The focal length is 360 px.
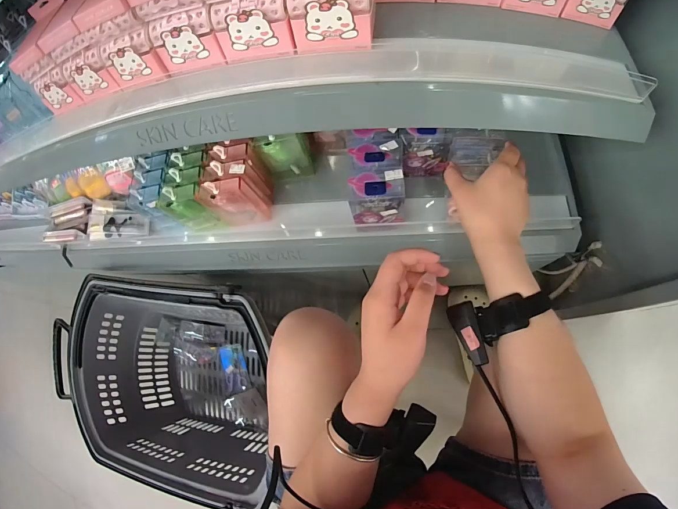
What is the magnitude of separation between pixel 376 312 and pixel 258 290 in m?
0.681

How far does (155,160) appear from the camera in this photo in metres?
0.477

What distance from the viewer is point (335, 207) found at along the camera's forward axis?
50.8 centimetres

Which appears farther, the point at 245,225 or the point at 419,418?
the point at 245,225

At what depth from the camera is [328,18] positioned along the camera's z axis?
0.259 m

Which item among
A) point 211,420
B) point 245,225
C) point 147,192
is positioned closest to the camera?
point 147,192

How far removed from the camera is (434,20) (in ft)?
1.043

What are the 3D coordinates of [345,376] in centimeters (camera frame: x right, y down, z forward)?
(0.3, 12.7, 35.9)

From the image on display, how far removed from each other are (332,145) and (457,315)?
333 millimetres

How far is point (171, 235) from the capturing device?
55.9cm

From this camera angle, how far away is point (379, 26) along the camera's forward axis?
12.93 inches

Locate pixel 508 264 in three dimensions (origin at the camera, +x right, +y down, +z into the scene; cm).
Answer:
(16.7, 1.1, 32.5)

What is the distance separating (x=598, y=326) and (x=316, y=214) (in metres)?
0.885

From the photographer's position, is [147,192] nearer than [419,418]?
No

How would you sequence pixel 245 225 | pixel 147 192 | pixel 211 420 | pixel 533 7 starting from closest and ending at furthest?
pixel 533 7
pixel 147 192
pixel 245 225
pixel 211 420

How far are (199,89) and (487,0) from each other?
1.053 feet

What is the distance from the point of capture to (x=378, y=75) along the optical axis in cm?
30.6

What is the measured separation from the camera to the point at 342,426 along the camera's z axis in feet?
1.037

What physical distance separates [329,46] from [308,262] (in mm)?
337

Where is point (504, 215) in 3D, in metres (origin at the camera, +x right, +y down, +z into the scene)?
(0.171, -0.041, 0.341)

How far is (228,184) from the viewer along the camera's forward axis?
0.439m

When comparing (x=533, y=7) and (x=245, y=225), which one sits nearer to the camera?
(x=533, y=7)

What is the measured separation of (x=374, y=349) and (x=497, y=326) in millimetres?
129
